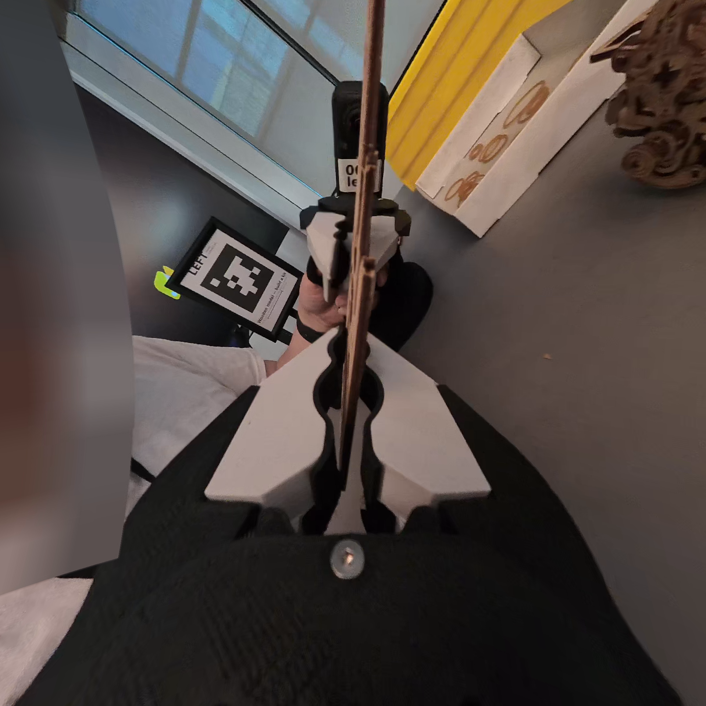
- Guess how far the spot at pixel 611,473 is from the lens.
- 4 in.
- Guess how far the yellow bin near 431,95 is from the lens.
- 13 in.
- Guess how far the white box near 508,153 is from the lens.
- 8 in.
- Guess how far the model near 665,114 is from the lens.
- 5 in.
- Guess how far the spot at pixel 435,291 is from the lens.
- 11 in.
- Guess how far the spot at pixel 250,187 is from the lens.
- 96 in.
